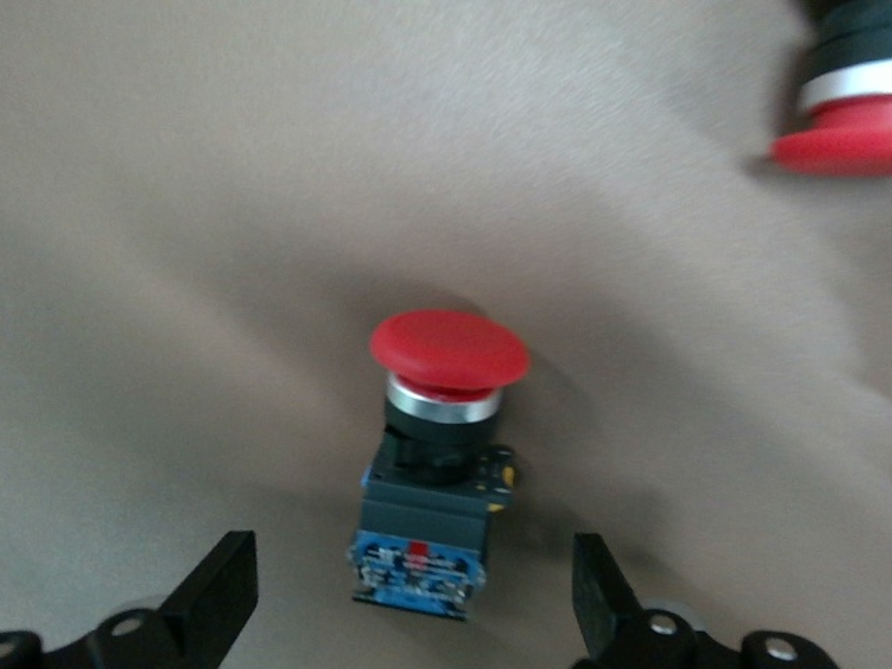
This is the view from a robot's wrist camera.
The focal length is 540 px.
What is the maximum extent of the red button at pixel (441, 351)?
roughly 3.8 centimetres

